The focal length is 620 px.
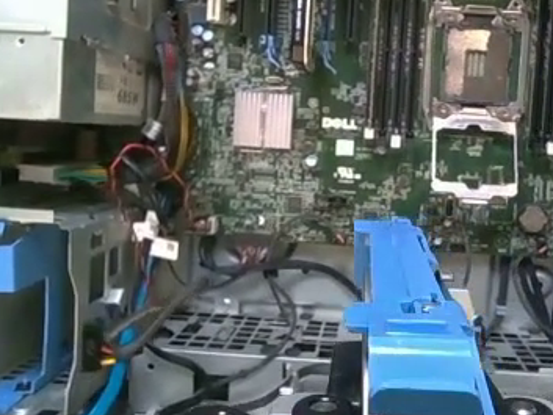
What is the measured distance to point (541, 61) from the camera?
0.432m

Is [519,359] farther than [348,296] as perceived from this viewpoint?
No

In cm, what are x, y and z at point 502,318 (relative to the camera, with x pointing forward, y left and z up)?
(47.7, -18.0, -8.9)

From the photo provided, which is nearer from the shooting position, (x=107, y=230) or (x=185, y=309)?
(x=107, y=230)

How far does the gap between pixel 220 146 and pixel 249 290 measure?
0.384 ft

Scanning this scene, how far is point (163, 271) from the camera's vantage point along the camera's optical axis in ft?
1.519

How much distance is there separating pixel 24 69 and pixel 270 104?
6.94 inches

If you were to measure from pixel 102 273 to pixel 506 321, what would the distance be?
30.5cm

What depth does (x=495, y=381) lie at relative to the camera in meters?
0.391

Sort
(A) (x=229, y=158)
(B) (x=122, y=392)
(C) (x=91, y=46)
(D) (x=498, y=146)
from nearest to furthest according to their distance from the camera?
(C) (x=91, y=46) < (B) (x=122, y=392) < (D) (x=498, y=146) < (A) (x=229, y=158)

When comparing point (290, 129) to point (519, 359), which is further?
point (290, 129)

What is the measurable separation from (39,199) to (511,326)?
1.165 ft

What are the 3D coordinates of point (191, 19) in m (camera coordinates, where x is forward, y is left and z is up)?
(0.466, 0.063, 0.142)

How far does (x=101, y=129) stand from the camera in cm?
48.3

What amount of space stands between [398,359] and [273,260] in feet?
1.255

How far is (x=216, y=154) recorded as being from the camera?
1.575 ft

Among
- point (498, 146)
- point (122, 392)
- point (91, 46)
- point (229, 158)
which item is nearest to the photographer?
point (91, 46)

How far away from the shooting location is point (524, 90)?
438 mm

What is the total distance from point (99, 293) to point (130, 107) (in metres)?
0.127

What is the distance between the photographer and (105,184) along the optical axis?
43.9 centimetres

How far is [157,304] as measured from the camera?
456 mm

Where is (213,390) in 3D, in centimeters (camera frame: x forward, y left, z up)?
(41.2, 3.9, -11.8)

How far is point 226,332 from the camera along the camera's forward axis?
461 mm
